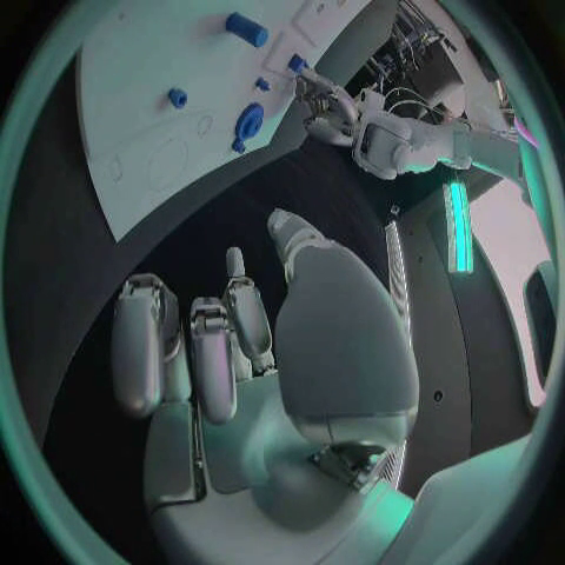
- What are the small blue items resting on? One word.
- Table
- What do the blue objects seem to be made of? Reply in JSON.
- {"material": "plastic"}
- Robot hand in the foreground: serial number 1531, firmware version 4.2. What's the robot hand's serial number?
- Serial number 1531
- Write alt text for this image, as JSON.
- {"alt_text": "Fisheye view of a grey robot hand in the foreground, with another robot hand reaching toward small blue objects on a white surface"}
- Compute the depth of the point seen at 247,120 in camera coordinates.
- Roughly 20.5 centimeters
